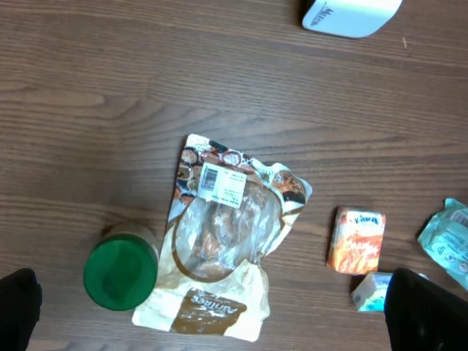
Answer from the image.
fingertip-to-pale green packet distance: 431 millimetres.
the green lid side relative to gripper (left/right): Left.
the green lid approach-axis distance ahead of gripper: 149 millimetres.
